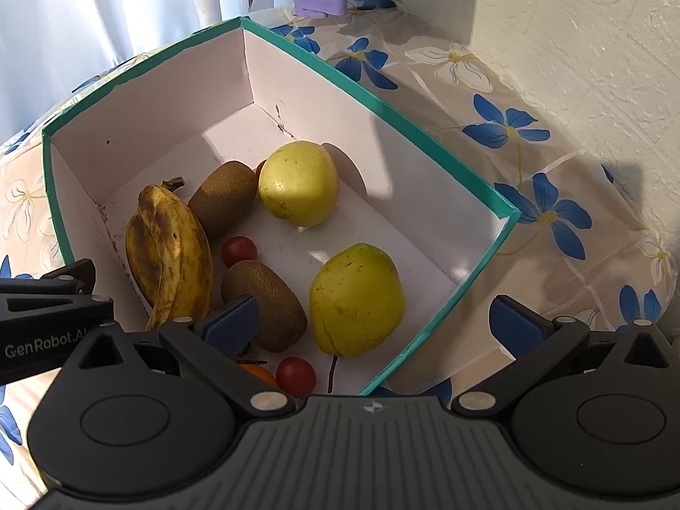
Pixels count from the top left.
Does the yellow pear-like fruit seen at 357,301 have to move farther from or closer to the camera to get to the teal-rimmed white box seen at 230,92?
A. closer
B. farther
B.
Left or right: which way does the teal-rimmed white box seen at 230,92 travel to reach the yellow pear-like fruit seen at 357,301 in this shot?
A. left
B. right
B.
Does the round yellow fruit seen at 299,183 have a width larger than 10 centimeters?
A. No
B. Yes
A.
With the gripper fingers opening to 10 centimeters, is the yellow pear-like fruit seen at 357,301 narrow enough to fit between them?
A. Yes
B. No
A.
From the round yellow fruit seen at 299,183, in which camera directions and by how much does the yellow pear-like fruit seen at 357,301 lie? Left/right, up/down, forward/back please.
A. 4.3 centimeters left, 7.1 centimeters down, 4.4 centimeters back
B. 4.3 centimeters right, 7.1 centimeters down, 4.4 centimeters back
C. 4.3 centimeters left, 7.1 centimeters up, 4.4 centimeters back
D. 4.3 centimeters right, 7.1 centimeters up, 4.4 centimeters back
B.
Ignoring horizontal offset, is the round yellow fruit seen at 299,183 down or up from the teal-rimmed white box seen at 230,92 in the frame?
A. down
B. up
A.
